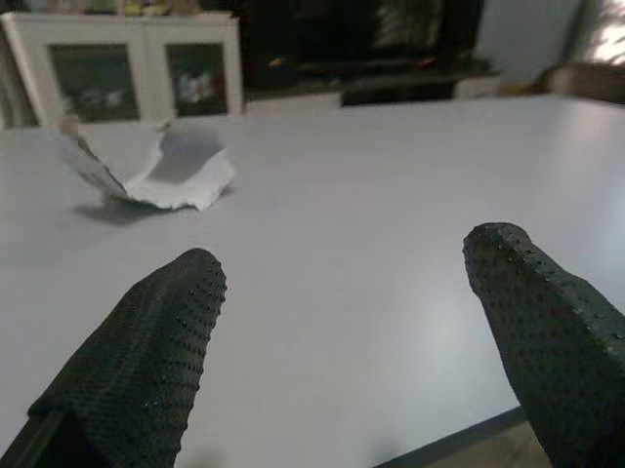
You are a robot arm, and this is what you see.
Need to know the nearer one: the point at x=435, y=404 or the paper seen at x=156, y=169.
point at x=435, y=404

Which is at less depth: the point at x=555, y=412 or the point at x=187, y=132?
point at x=555, y=412

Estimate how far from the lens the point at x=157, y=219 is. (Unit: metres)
0.347

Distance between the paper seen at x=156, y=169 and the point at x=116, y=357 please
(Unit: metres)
0.415

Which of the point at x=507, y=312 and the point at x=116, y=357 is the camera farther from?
point at x=507, y=312

